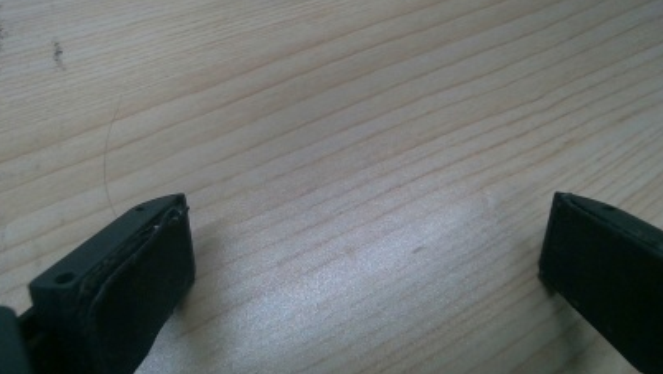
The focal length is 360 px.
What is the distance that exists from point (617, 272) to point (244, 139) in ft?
0.35

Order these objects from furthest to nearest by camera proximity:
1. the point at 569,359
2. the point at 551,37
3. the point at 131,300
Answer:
the point at 551,37, the point at 569,359, the point at 131,300

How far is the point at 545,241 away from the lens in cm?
9.0

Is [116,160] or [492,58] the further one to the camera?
[492,58]

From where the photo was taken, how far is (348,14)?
147 mm

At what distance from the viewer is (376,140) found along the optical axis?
0.12 metres

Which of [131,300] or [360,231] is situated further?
[360,231]

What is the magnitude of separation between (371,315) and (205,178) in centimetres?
6.7

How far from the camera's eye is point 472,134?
0.13 m

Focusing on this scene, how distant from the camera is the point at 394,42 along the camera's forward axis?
14.2cm

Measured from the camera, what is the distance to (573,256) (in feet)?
0.27

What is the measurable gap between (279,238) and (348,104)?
0.05 meters

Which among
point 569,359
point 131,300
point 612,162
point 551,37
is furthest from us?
point 551,37

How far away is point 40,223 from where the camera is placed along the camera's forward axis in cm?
10.8

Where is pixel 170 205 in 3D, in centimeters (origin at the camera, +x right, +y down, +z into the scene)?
(-3.6, 0.4, 7.9)

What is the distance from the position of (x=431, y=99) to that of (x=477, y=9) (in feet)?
0.18

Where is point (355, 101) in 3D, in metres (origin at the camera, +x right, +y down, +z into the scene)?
(0.009, -0.031, 0.130)

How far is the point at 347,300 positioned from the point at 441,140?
6.3cm

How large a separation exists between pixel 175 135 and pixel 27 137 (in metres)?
0.05

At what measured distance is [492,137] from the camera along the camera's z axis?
12.6cm

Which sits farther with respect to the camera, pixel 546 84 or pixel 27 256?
pixel 546 84

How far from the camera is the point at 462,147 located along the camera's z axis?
0.12 m

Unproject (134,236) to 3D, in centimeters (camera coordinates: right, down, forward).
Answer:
(-3.8, 0.9, 6.8)
